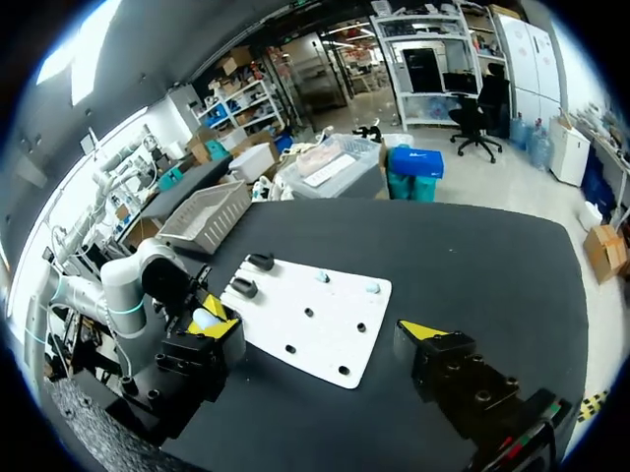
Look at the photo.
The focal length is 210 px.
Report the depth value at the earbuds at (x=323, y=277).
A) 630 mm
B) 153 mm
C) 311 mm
C
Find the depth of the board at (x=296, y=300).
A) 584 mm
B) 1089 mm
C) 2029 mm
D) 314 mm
D
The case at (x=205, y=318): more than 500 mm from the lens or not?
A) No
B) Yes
A
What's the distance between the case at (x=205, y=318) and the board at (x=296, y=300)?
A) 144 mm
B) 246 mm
A
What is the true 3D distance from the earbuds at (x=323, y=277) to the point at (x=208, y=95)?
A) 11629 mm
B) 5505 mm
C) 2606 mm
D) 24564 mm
B
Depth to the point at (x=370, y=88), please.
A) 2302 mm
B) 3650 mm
B
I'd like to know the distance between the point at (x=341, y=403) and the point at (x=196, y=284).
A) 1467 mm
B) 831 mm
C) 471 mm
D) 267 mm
D
